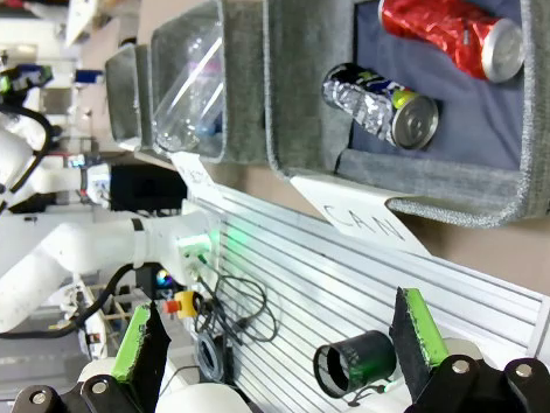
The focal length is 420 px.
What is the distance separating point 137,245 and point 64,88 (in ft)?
19.860

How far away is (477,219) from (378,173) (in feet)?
0.604

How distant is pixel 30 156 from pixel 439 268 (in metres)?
0.920

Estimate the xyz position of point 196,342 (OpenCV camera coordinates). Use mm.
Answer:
(-227, 397, 1187)

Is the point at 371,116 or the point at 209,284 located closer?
the point at 371,116

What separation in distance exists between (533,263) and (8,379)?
4.884m

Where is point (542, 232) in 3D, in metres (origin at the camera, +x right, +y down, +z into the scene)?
(0.209, 0.020, 0.287)

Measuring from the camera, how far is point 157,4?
98.0 centimetres

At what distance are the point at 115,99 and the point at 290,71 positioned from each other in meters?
0.742

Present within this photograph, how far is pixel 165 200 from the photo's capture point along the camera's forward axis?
7.070 ft

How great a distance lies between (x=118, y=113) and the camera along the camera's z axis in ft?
3.442

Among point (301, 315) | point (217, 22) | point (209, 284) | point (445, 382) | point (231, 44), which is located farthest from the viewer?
point (209, 284)

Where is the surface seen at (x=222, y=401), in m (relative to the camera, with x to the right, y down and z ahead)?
(-0.046, 0.172, 0.346)

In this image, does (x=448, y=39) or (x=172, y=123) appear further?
(x=172, y=123)

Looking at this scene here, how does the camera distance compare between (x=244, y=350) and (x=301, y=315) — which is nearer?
(x=301, y=315)

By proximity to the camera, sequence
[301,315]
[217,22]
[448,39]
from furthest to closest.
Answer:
[301,315] → [217,22] → [448,39]

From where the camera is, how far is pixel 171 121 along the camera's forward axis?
76.0 cm

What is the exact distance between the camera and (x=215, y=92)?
0.664m

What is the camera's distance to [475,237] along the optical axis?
1.116ft

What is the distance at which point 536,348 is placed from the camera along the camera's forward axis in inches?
16.19

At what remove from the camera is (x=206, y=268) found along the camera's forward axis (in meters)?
1.088

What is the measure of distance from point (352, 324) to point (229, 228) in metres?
0.436

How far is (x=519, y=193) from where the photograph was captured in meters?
0.230
